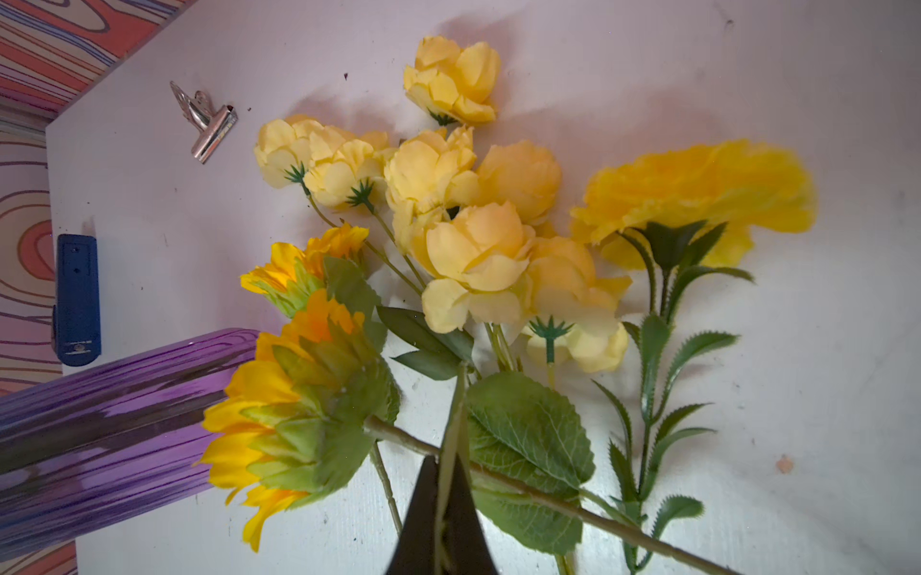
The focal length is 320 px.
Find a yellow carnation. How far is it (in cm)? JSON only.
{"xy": [449, 85], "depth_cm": 16.5}
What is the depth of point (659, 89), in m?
0.159
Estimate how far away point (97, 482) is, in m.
0.168
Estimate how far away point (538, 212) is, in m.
0.156
